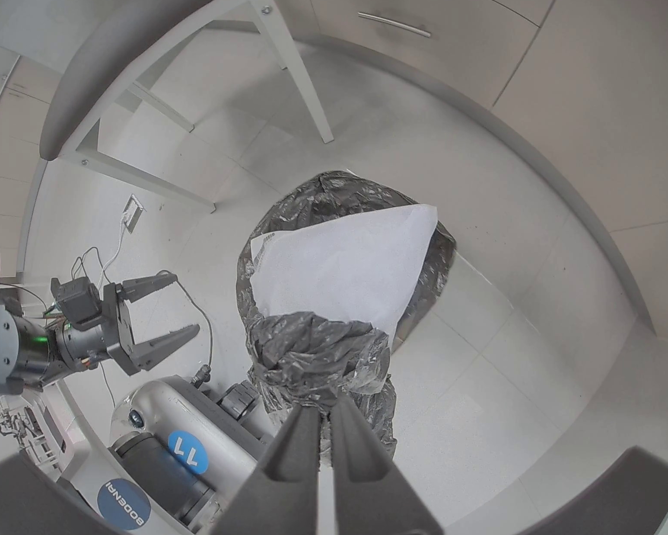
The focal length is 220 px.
Prompt: Please verify whether the lens is less than 230 mm from point (467, 200). (yes/no)
Response: no

Prompt: how far away is point (409, 168) from point (416, 413)
Response: Roughly 585 mm in a straight line.

Prompt: Tell me the distance from the viewpoint to point (407, 422).
Response: Depth: 473 mm.

Prompt: Give me the direct distance from point (467, 200) to point (202, 302).
Response: The distance is about 738 mm.

Prompt: Could you tell me how far apart point (357, 82) and point (236, 192) really are?
Response: 450 mm or so.

Prompt: How far is point (236, 192) from me, looking through this camera?
Response: 562 mm.

Prompt: Point (202, 302) nearer to the lens than point (409, 168)? (yes/no)
Response: no

